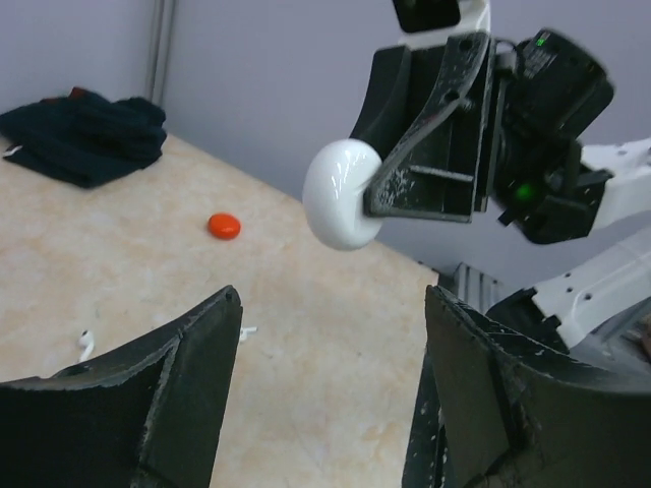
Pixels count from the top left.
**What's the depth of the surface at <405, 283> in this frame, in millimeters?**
It's 676mm away.

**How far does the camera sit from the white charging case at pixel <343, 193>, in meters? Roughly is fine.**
It's roughly 0.16m from the lens.

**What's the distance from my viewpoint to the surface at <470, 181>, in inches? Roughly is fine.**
Roughly 8in from the viewpoint.

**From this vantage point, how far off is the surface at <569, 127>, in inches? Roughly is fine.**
The camera is 11in from the surface at <569, 127>.

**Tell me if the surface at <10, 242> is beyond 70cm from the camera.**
Nope

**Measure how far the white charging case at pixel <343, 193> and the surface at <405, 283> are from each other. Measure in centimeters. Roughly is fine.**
About 54cm.

